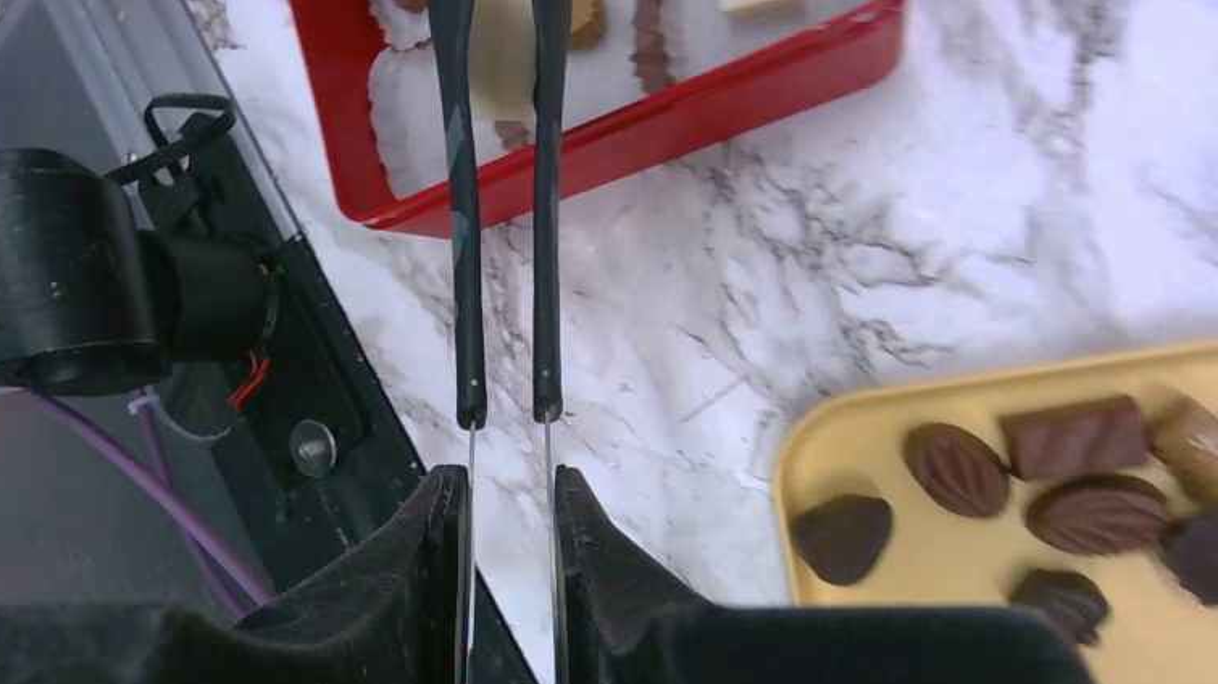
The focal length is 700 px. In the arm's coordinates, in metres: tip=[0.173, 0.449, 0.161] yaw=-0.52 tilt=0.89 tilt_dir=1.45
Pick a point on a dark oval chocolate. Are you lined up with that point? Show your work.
Dark oval chocolate: pixel (954, 465)
Spot straight below the gripper: (684, 413)
Gap right in the picture ~ 0.093 m
Gap up in the picture ~ -0.011 m
Picture right, in the arm's axes = (cos(yaw), sin(yaw)) = (cos(-0.52), sin(-0.52)) = (0.868, -0.497)
Picture up, in the arm's axes = (-sin(yaw), cos(yaw)) = (0.497, 0.868)
Move = gap right * picture right + gap up * picture up = 0.093 * (0.868, -0.497) + (-0.011) * (0.497, 0.868) = (0.075, -0.056) m
New position = tip + move = (0.173, 0.449) + (0.075, -0.056) = (0.248, 0.393) m
Length of the move = sqrt(0.075**2 + (-0.056)**2) = 0.094 m
Lined up (within 0.02 m)? 0.094 >= 0.02, so no
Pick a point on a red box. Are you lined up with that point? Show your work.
Red box: pixel (839, 55)
Spot straight below the gripper: (684, 413)
Gap right in the picture ~ 0.057 m
Gap up in the picture ~ 0.112 m
Picture right, in the arm's axes = (cos(yaw), sin(yaw)) = (cos(-0.52), sin(-0.52)) = (0.868, -0.497)
Picture up, in the arm's axes = (-sin(yaw), cos(yaw)) = (0.497, 0.868)
Move = gap right * picture right + gap up * picture up = 0.057 * (0.868, -0.497) + 0.112 * (0.497, 0.868) = (0.105, 0.069) m
New position = tip + move = (0.173, 0.449) + (0.105, 0.069) = (0.278, 0.518) m
Length of the move = sqrt(0.105**2 + 0.069**2) = 0.126 m
Lined up (within 0.02 m)? 0.126 >= 0.02, so no
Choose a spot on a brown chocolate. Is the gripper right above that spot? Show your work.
Brown chocolate: pixel (1068, 441)
Spot straight below the gripper: (684, 413)
Gap right in the picture ~ 0.122 m
Gap up in the picture ~ -0.002 m
Picture right, in the arm's axes = (cos(yaw), sin(yaw)) = (cos(-0.52), sin(-0.52)) = (0.868, -0.497)
Picture up, in the arm's axes = (-sin(yaw), cos(yaw)) = (0.497, 0.868)
Move = gap right * picture right + gap up * picture up = 0.122 * (0.868, -0.497) + (-0.002) * (0.497, 0.868) = (0.105, -0.062) m
New position = tip + move = (0.173, 0.449) + (0.105, -0.062) = (0.278, 0.387) m
Length of the move = sqrt(0.105**2 + (-0.062)**2) = 0.122 m
Lined up (within 0.02 m)? 0.122 >= 0.02, so no
